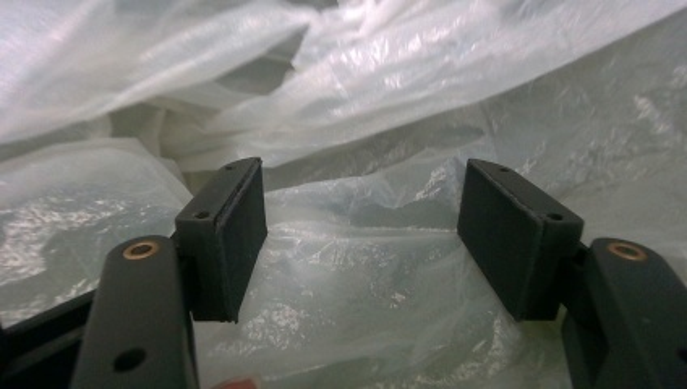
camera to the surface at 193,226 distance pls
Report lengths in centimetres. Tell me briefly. Depth: 7.6 cm.
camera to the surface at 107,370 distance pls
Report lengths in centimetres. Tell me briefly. Depth: 4.7 cm.
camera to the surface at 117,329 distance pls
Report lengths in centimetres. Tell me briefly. Depth: 5.4 cm.
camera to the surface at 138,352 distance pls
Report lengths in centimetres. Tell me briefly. Depth: 5.1 cm.
